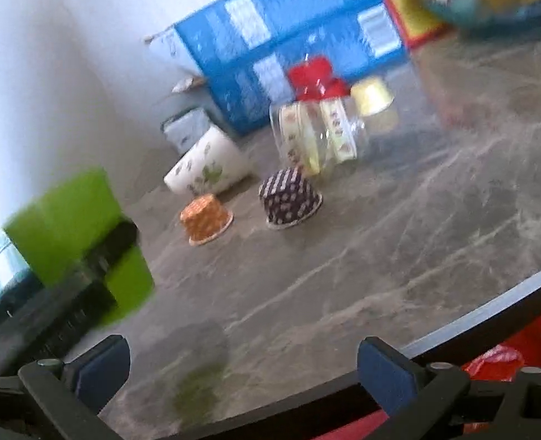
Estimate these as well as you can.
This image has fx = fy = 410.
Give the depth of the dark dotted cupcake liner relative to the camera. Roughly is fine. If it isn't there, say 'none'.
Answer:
302 mm
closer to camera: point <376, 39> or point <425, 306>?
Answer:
Point <425, 306>
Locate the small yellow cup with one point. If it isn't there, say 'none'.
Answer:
<370, 95>
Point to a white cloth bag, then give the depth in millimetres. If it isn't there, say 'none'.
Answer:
none
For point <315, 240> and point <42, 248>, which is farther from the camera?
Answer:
Point <315, 240>
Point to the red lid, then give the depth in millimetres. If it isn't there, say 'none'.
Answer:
<314, 73>, 490 mm
